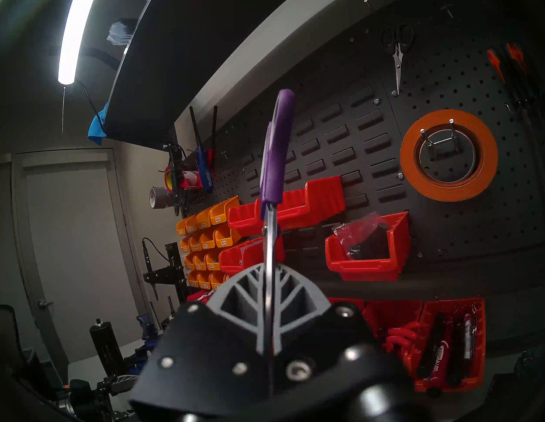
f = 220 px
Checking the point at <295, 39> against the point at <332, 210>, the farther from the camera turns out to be the point at <295, 39>.
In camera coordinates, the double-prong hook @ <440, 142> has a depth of 31.6 centimetres.
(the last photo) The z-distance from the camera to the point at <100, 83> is 162.0 centimetres.
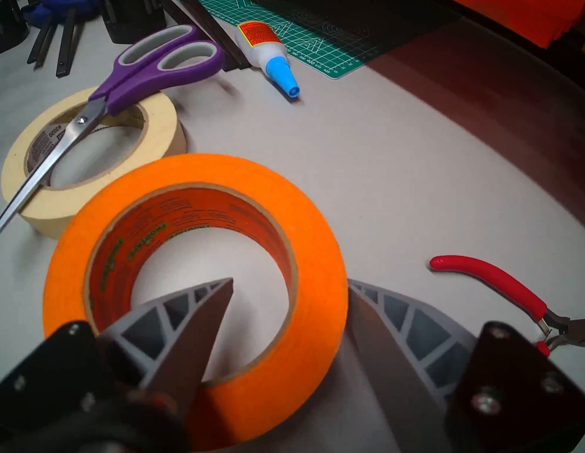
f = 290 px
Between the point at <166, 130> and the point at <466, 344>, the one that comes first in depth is the point at <466, 344>.
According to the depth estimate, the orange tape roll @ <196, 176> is 12.2 centimetres from the camera.
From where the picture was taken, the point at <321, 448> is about 10.6 centimetres away.
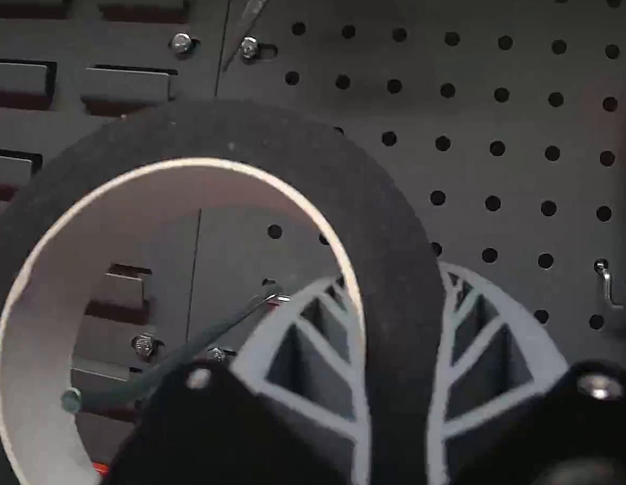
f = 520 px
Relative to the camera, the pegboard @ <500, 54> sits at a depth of 22.3 centimetres.
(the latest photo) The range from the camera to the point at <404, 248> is 10.5 centimetres.
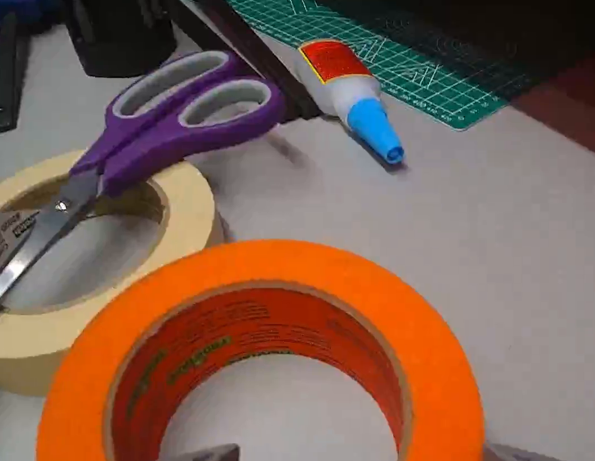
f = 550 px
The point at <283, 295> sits 16.5 centimetres from the camera.
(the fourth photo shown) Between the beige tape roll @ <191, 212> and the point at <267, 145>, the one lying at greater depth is the point at <267, 145>.
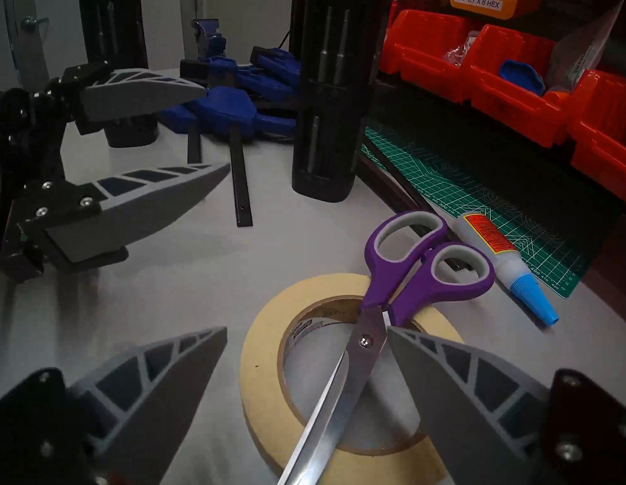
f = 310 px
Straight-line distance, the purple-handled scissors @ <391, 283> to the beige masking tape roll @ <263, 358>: 7.8 centimetres.
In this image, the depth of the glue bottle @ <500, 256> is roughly 22.0 centimetres.
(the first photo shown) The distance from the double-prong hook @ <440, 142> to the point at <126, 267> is 257.9 centimetres.
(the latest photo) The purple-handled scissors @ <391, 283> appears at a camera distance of 16.7 centimetres.
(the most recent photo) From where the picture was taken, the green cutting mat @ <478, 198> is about 31.8 centimetres away.
